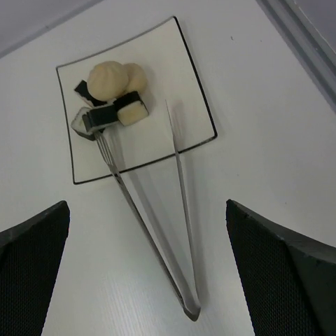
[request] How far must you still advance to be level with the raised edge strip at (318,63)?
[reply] roughly 27.0 centimeters
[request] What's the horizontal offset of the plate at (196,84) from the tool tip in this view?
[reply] right: 7.3 centimeters
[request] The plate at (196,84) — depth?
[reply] roughly 40.3 centimeters
